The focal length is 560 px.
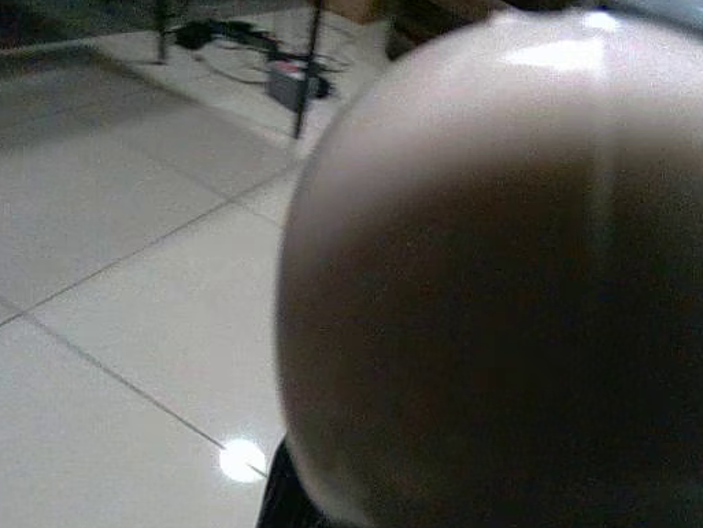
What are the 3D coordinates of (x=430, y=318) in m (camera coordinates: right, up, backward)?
(0.010, -0.007, -0.066)

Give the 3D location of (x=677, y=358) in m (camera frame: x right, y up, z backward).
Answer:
(0.038, -0.011, -0.061)

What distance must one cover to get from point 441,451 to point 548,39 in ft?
0.19

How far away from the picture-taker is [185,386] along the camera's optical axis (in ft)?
2.90

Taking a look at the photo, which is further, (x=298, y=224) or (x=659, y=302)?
(x=298, y=224)

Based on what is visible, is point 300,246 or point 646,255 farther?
point 300,246

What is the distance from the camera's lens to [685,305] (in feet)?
0.20

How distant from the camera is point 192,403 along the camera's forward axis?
2.834ft

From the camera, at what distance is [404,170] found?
69 mm

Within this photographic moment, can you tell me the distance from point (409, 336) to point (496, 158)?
0.078 feet

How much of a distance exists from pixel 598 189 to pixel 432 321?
25 mm

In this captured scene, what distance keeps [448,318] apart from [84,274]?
1056mm

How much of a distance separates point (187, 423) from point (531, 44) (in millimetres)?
853

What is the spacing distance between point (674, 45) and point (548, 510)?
67 mm

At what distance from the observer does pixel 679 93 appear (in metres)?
0.07

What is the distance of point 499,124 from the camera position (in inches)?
2.63

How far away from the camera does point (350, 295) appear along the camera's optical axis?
0.07 m

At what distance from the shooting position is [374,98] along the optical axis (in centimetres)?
8.6

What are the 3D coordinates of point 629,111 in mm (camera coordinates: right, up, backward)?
(34, 19, -66)

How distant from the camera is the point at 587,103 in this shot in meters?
0.07
